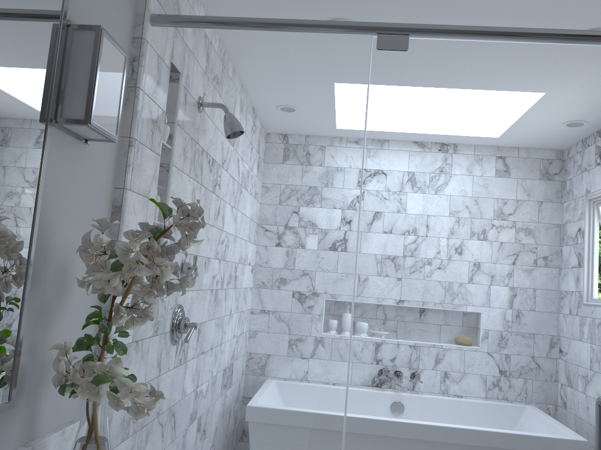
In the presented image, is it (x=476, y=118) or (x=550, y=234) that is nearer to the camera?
(x=550, y=234)

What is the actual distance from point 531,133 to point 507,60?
101 cm

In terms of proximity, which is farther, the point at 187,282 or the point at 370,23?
the point at 370,23

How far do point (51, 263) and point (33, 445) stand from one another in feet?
1.42

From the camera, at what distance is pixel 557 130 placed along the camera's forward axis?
6.04m

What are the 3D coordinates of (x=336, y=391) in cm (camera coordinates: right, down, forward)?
(36, 168, 525)

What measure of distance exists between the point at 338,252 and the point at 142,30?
4662 mm

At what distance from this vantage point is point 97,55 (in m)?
1.26

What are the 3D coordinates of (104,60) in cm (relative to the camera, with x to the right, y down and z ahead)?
(-49, -41, 130)

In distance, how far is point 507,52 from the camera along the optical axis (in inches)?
219

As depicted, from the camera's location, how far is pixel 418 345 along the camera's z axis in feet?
17.7

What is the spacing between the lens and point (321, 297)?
5.87m

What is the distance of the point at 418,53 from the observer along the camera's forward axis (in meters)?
5.80

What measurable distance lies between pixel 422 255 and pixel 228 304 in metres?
2.26

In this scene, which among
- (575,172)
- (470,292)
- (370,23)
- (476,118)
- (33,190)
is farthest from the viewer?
(476,118)

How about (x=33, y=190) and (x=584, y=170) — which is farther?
(x=584, y=170)

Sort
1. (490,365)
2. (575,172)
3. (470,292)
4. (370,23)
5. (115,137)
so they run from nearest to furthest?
(115,137)
(370,23)
(490,365)
(470,292)
(575,172)

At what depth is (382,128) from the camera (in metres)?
6.62

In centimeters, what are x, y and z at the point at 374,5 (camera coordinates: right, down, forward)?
(30, -89, 210)

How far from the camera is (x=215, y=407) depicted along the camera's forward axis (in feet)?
15.7

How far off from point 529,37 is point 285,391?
451 centimetres

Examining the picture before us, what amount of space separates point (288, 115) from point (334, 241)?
1.78 metres

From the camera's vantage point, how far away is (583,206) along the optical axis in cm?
571
